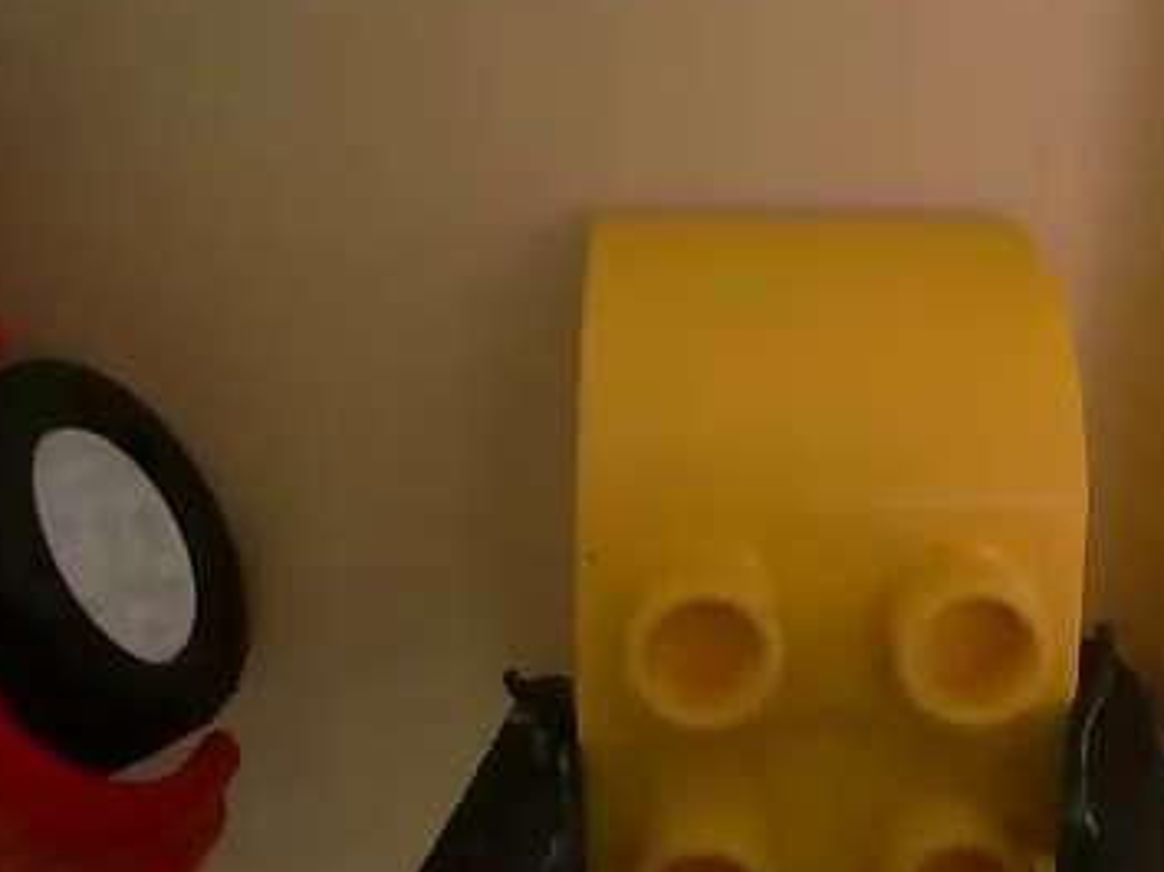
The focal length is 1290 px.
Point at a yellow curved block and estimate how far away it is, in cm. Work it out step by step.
Position in the image: (833, 521)
Endpoints: (580, 641), (1076, 641)
Size in the image = 1076 − 580 = 496 px
True size ≈ 3.0 cm
Depth = focal length × true size ÷ size in the image = 1290 × 3.0 ÷ 496 = 7.8 cm
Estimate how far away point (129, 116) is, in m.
0.10
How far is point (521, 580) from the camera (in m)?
0.10
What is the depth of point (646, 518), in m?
0.08
